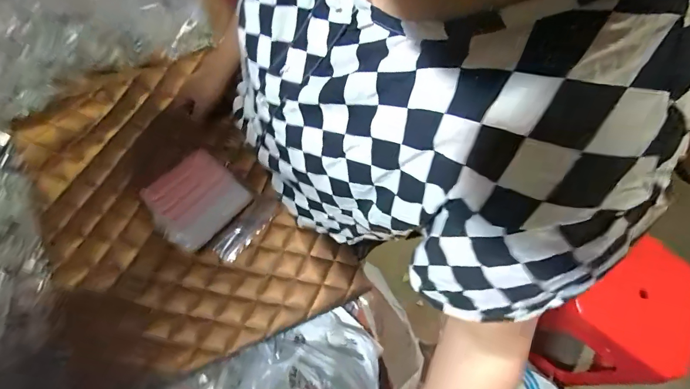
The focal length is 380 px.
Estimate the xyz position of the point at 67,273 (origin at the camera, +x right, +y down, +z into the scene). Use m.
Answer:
(-0.409, 0.116, 0.558)

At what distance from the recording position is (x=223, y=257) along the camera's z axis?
0.591 m

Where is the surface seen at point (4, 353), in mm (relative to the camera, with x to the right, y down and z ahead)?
(-436, 203, 485)

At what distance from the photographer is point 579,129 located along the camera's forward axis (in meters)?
0.163

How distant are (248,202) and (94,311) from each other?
0.267m

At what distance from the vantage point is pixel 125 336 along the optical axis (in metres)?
0.544

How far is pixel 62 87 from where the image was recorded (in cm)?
64.9

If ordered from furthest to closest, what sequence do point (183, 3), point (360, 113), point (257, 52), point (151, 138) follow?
point (183, 3) → point (151, 138) → point (257, 52) → point (360, 113)

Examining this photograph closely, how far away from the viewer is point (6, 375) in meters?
0.466

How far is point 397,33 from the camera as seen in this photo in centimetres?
21.5

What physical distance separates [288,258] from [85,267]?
0.990 feet

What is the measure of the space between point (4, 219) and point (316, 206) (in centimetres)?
50.8

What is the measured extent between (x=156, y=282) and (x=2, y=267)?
0.200m

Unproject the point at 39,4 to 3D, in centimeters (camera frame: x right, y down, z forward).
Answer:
(-53.9, -33.3, 66.6)

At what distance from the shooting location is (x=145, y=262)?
59.0 centimetres

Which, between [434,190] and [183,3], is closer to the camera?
[434,190]

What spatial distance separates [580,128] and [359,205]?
20.7cm

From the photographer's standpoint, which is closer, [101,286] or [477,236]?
[477,236]

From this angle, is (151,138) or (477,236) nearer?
(477,236)

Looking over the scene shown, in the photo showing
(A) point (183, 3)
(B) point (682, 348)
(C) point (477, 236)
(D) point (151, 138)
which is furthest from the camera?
(B) point (682, 348)

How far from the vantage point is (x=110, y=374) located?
1.685 ft

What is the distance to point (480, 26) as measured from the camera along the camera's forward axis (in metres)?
0.180

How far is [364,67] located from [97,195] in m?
0.556
